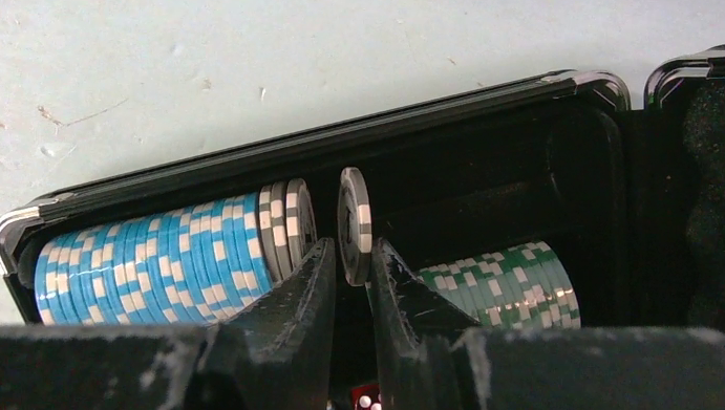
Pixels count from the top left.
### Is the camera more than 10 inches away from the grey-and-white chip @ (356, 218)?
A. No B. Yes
A

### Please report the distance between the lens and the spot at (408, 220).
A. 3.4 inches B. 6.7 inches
B

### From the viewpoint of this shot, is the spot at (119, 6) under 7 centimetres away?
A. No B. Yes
A

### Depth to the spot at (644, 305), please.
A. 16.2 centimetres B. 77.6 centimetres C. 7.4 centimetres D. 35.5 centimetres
A

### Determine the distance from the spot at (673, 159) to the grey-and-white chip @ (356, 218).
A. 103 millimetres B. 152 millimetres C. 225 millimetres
A

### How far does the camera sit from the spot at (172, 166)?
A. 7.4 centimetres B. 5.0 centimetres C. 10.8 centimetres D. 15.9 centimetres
D

